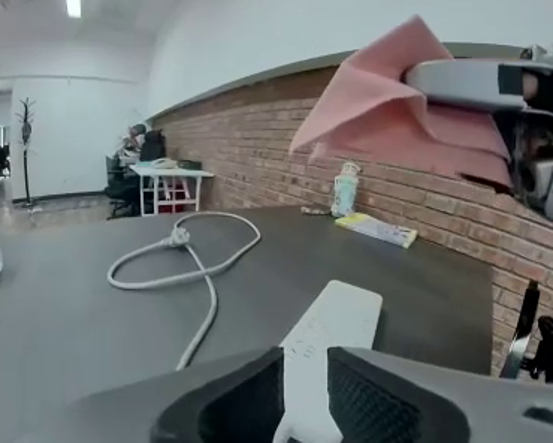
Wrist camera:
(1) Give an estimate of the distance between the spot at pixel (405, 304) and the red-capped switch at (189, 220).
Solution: I can't see the red-capped switch here.
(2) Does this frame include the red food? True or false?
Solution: false
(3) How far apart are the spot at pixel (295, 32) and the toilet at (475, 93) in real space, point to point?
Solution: I can't see the toilet here.
